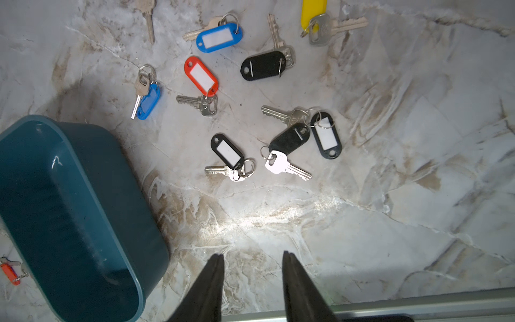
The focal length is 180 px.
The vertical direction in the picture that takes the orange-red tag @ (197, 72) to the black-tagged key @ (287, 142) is down.
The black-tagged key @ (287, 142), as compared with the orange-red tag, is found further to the right in the image.
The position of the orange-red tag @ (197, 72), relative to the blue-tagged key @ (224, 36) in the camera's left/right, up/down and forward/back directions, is 3.3cm left, 2.6cm down and 1.8cm forward.
